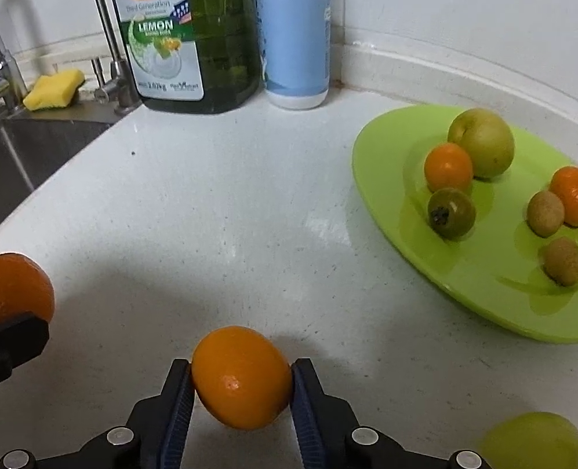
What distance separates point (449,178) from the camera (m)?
0.201 meters
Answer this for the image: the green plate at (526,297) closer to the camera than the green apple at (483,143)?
yes
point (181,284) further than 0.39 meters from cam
no
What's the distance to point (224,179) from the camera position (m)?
0.237 meters
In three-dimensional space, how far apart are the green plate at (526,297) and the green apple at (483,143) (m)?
0.105 meters
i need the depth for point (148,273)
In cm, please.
18.0 centimeters
